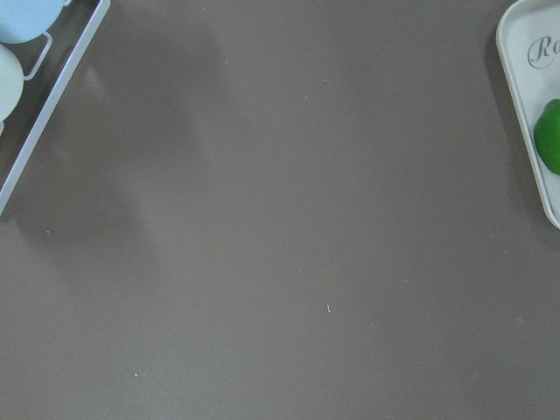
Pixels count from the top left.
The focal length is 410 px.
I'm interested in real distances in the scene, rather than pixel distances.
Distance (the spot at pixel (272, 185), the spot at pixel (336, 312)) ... 0.130 m
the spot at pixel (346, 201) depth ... 0.369 m
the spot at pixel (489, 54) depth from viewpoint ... 0.369 m
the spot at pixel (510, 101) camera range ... 0.371 m
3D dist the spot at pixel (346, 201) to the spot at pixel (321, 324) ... 0.114 m
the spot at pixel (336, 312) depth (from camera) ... 0.370 m
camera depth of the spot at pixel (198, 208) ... 0.366 m
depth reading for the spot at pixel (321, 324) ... 0.370 m
